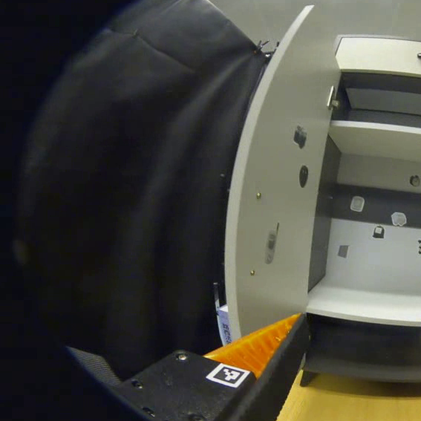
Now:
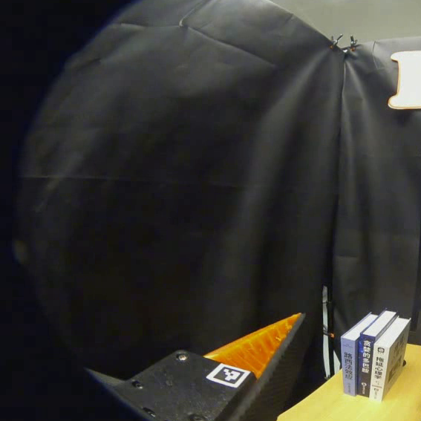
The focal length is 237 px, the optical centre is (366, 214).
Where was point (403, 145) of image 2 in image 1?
hidden
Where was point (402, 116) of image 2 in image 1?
hidden
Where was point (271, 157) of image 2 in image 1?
[174, 155]
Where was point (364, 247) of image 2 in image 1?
hidden
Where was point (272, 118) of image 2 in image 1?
[181, 120]
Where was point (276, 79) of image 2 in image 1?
[192, 84]
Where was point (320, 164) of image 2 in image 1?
[215, 162]
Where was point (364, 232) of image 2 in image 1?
hidden
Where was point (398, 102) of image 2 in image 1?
hidden
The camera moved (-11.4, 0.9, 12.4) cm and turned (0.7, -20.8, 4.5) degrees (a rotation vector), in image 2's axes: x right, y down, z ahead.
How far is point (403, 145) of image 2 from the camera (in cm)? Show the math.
In image 1: hidden, so can't triangulate
Estimated depth ≈ 74.1 cm
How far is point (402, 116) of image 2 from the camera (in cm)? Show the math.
In image 1: hidden, so can't triangulate
Estimated depth ≈ 73.4 cm
